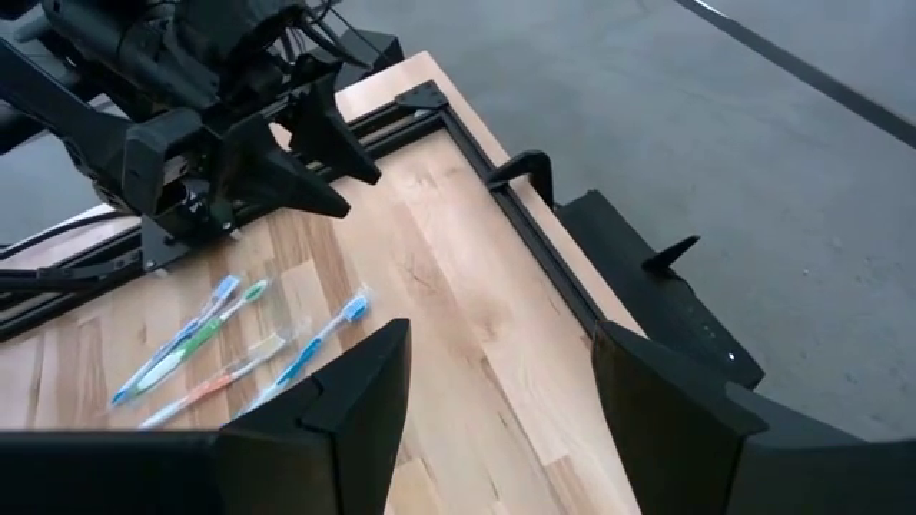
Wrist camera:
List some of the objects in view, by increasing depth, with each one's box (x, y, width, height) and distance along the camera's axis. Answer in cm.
blue toothbrush: [235, 292, 134, 126], 50.3 cm
green toothbrush: [130, 280, 139, 118], 54.8 cm
blue toothbrush: [110, 275, 130, 131], 55.4 cm

